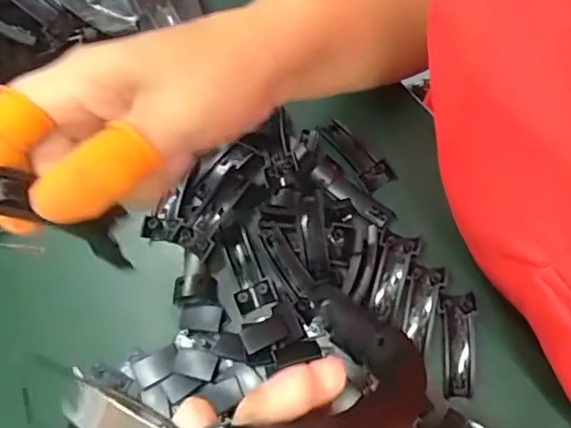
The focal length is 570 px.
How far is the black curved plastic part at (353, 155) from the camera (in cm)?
39.3
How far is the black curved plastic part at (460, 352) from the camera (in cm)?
33.9
